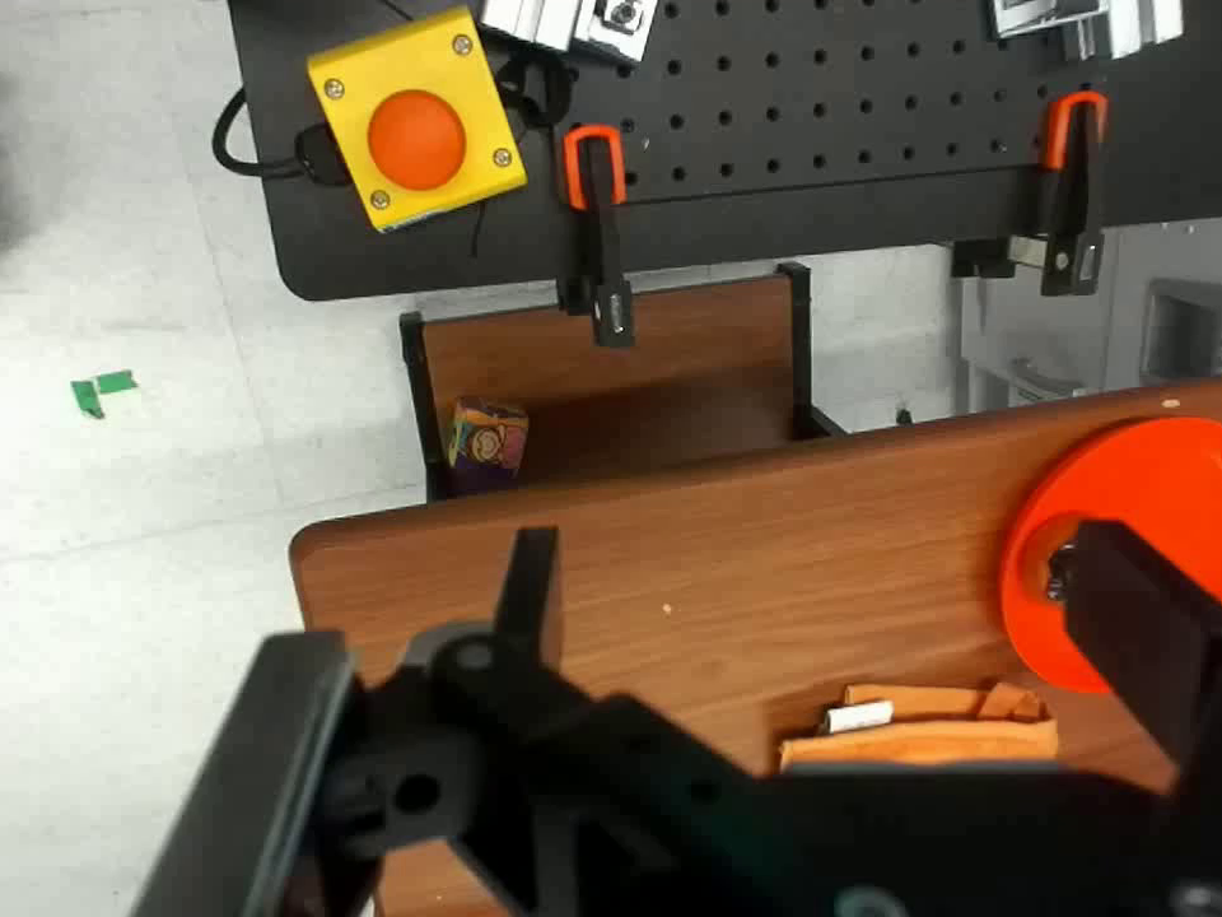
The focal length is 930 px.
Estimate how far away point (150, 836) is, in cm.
137.4
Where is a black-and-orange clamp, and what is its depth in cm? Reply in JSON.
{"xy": [598, 231], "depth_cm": 46.4}
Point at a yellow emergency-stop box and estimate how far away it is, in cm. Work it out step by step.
Position in the image: (418, 77)
Opposite edges: (339, 148), (498, 94)
Span in the image = sqrt((498 - 339)**2 + (148 - 94)**2) = 168 px
Physical span ~ 7.2 cm
Distance from the camera = focal length * physical span / span in the image = 930 * 7.2 / 168 = 39.9 cm
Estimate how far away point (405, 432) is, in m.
1.237
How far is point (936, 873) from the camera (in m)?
0.078
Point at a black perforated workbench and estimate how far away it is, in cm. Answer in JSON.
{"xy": [752, 223], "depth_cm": 50.3}
